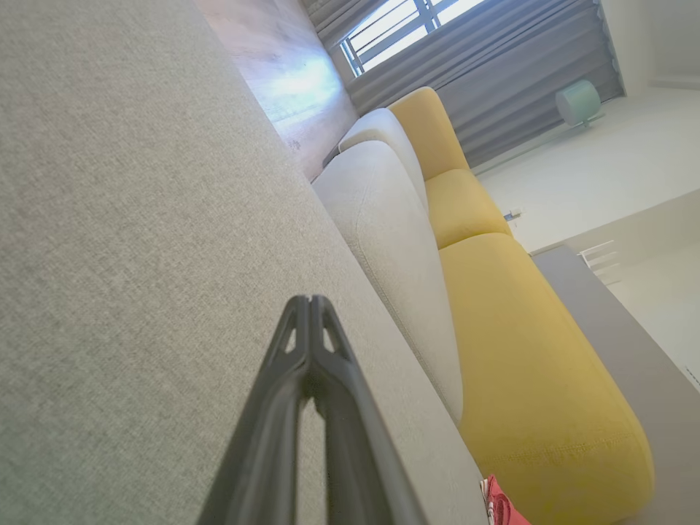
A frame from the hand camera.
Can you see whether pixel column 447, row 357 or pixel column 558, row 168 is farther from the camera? pixel column 558, row 168
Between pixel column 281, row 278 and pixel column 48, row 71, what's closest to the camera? pixel column 48, row 71
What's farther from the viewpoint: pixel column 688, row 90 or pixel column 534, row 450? pixel column 688, row 90
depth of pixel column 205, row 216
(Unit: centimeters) 20.7 cm
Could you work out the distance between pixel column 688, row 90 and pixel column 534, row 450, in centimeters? 319.8 cm
